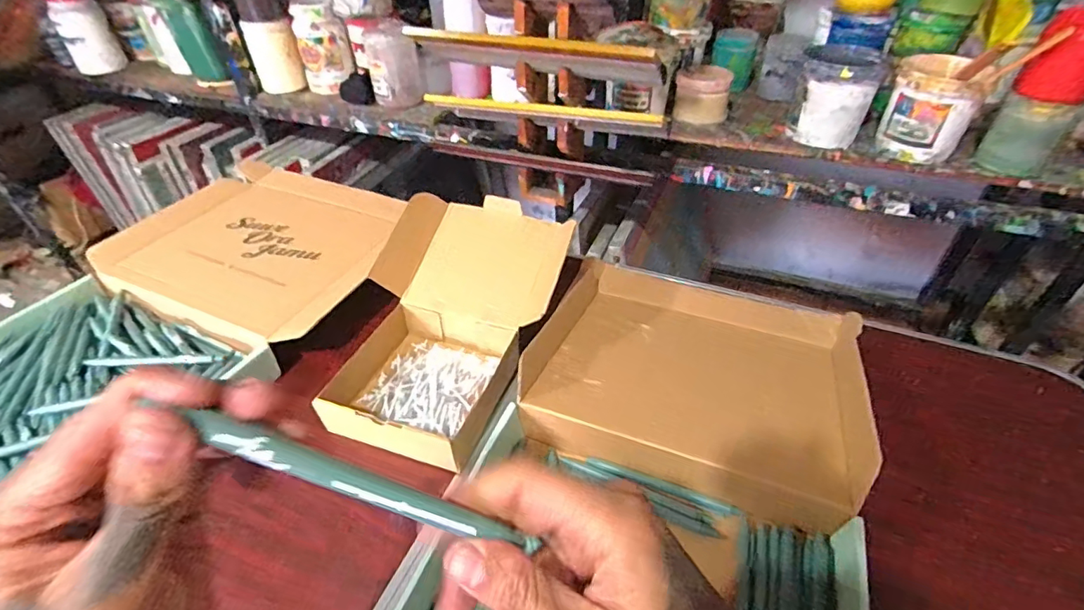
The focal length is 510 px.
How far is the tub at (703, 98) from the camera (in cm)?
91.4
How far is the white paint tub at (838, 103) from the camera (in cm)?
82.7
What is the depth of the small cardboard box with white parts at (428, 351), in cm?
58.9
